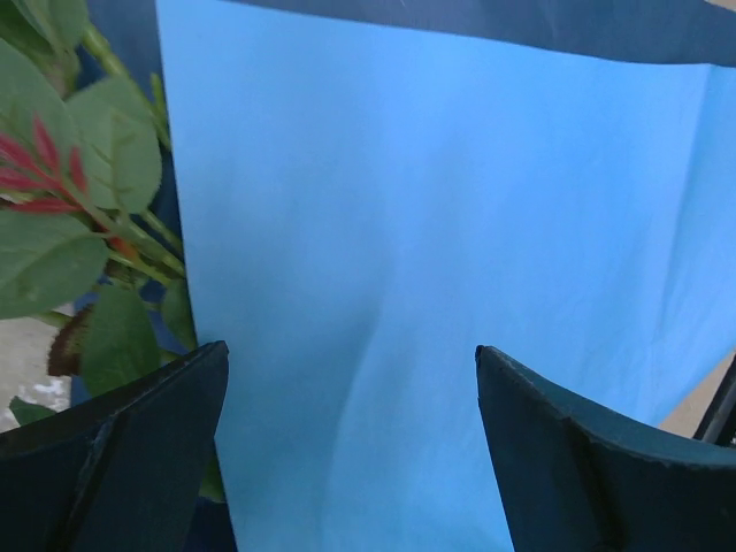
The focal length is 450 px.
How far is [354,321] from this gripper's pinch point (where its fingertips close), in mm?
45

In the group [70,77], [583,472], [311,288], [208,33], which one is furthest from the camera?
[311,288]

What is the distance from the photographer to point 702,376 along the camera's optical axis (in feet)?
1.03

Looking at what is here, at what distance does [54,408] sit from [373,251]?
0.14 meters

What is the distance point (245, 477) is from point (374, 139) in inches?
5.76

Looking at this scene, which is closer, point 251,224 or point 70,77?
point 70,77

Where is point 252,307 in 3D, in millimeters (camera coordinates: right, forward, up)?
(-46, 168, -10)

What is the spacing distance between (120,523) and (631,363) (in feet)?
0.96

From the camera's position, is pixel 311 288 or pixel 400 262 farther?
pixel 400 262

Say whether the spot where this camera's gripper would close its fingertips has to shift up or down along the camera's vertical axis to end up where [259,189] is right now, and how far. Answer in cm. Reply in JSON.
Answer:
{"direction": "up", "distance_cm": 5.7}

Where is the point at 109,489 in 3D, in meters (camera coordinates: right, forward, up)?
(-0.048, 0.080, -0.038)

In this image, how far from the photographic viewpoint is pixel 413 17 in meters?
0.19

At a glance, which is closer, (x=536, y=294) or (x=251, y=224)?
(x=251, y=224)

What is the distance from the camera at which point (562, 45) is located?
22.1 centimetres

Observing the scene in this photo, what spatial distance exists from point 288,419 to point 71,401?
3.37 inches

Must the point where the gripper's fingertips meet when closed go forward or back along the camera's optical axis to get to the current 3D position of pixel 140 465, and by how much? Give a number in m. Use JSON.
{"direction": "back", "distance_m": 0.057}

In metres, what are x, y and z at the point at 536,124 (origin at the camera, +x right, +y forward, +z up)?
(0.081, 0.225, 0.078)

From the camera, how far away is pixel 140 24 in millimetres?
145

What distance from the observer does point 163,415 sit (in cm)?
10.1

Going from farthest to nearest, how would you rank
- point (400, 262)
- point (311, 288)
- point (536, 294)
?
point (536, 294) > point (400, 262) > point (311, 288)

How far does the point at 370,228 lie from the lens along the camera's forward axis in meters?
0.19

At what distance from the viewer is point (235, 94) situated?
0.500ft

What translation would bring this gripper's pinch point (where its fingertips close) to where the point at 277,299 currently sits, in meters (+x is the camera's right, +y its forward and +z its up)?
(-0.029, 0.025, 0.017)

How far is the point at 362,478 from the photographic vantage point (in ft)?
0.68

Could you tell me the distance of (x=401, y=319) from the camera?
20.7 centimetres

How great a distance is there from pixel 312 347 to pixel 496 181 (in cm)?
12.2
